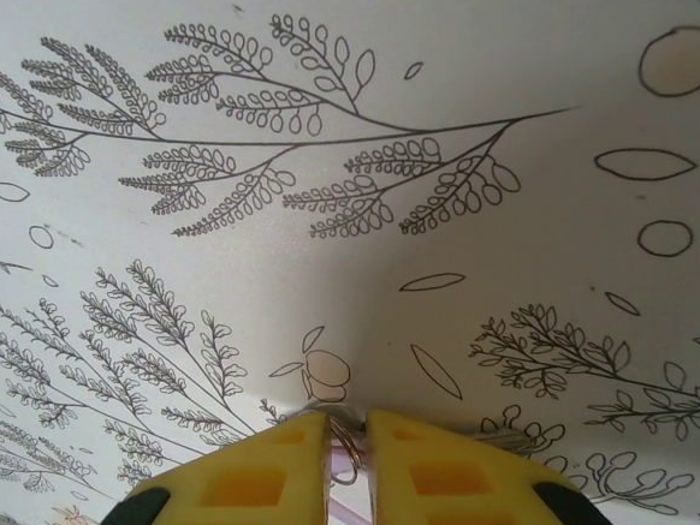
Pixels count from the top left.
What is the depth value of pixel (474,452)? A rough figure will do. 3 inches
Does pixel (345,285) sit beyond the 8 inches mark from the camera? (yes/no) no
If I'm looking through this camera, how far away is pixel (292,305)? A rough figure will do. 3 inches
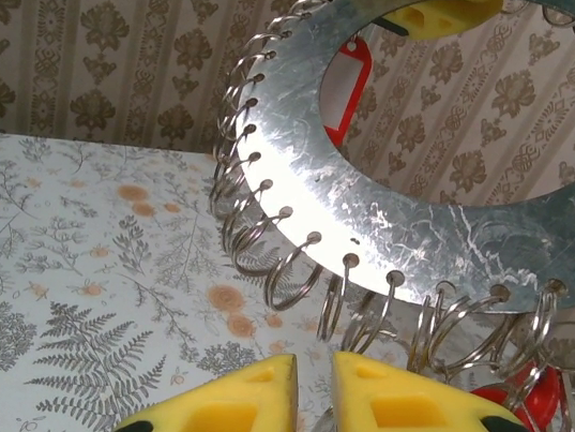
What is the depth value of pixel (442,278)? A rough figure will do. 4 inches
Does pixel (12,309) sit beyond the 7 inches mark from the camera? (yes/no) yes
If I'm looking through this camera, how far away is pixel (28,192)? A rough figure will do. 20 inches
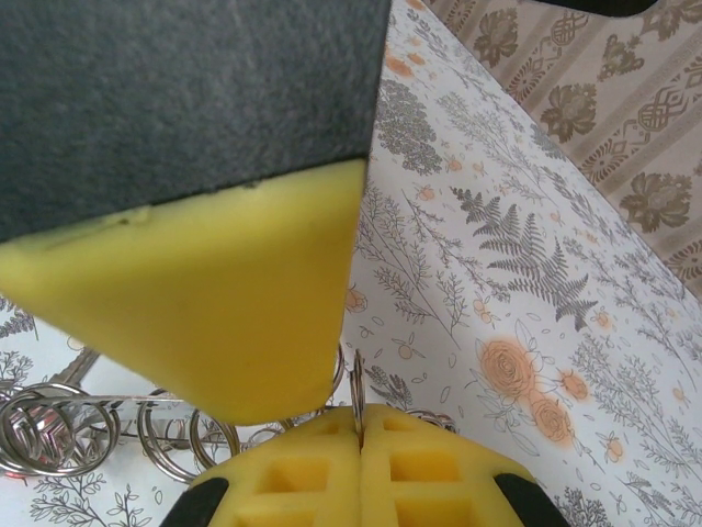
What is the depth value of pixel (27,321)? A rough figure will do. 8 inches
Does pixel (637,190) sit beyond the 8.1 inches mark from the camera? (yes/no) yes
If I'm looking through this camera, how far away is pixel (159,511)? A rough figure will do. 7 inches
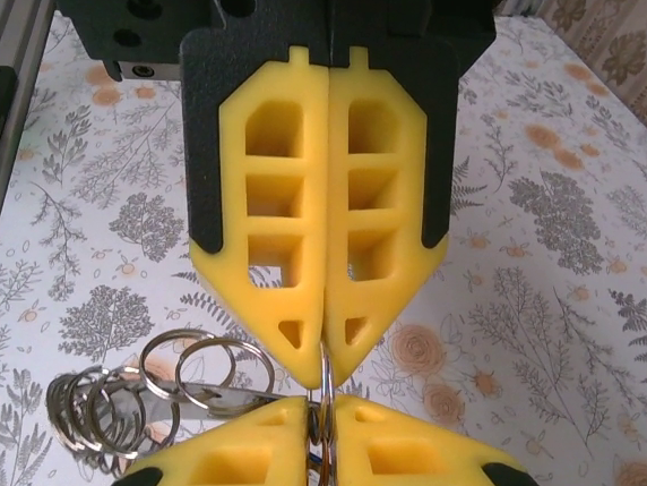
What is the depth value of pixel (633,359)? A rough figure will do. 14 inches
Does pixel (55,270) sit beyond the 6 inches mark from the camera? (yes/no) yes
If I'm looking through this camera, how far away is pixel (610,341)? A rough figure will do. 14 inches
